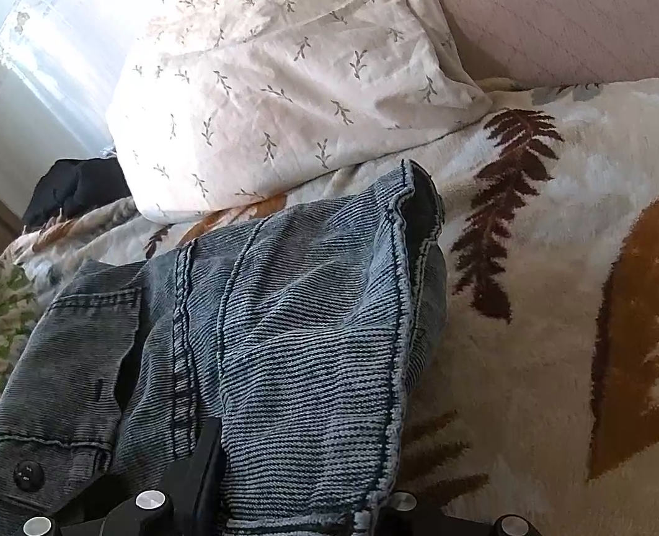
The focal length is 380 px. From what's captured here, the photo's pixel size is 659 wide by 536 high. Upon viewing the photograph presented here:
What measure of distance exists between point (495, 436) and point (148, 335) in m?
0.15

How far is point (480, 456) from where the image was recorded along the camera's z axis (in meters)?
0.12

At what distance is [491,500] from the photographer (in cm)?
10.9

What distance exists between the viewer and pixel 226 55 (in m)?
0.28

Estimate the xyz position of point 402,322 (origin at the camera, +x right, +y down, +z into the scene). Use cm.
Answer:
(1.7, 1.2, 8.8)

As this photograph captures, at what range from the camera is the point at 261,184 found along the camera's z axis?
328mm

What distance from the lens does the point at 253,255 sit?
137 millimetres

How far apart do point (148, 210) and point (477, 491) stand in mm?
409

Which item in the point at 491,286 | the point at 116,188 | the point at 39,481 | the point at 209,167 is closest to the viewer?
the point at 39,481

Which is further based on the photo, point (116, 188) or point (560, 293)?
point (116, 188)

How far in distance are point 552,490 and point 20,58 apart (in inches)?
44.68

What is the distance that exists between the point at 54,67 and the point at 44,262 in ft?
1.75

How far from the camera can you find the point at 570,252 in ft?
0.54

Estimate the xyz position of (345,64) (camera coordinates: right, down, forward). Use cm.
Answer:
(1.7, -15.5, 26.2)

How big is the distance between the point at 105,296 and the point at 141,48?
342mm

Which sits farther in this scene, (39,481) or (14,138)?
(14,138)

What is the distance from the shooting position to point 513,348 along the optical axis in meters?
0.15

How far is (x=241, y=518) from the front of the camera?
0.243ft

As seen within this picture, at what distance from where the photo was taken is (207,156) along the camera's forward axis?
32.4cm

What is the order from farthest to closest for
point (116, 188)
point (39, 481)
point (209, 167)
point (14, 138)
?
point (14, 138) > point (116, 188) > point (209, 167) > point (39, 481)

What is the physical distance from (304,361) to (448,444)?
8.0 cm

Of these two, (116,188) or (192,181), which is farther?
(116,188)

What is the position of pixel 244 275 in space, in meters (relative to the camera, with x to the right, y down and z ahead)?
(-0.030, 0.002, 0.133)
